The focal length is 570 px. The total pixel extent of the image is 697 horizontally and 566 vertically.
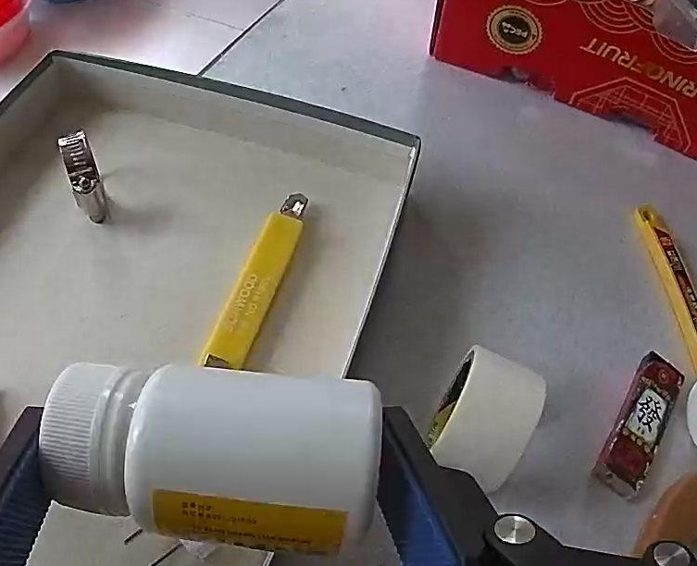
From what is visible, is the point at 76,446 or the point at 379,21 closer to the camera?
the point at 76,446

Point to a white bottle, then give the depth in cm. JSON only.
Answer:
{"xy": [223, 450], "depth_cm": 9.1}

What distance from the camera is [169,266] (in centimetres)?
24.2

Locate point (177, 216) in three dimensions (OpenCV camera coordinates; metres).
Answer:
(-0.079, -0.031, 0.257)

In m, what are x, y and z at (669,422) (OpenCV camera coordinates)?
(0.160, 0.066, 0.242)

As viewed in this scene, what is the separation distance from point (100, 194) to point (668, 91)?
0.34 meters

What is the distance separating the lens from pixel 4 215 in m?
0.24

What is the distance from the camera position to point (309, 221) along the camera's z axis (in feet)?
0.87

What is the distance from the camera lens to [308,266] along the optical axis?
0.832ft

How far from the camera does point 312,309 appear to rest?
9.57 inches

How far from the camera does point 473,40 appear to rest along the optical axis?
0.33m

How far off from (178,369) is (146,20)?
134.1 centimetres

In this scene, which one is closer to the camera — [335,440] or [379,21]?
[335,440]

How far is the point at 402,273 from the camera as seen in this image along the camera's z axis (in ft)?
0.86

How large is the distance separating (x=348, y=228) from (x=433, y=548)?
0.648 ft

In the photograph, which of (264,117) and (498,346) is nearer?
(498,346)

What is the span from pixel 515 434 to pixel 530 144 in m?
0.20

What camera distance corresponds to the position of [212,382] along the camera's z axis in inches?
3.95
